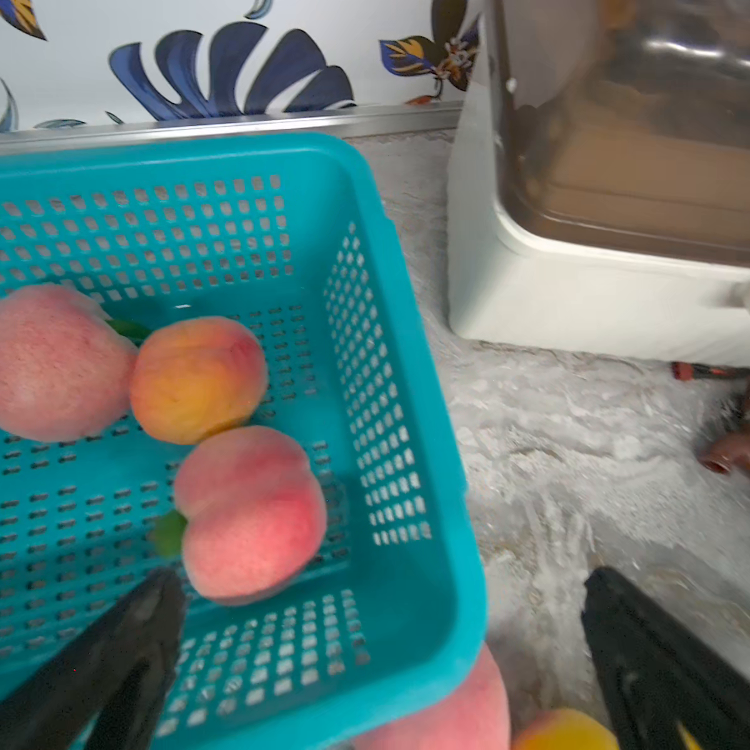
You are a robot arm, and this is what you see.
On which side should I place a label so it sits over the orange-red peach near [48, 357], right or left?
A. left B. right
A

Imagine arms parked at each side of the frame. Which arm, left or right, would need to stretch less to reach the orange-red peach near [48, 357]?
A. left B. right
A

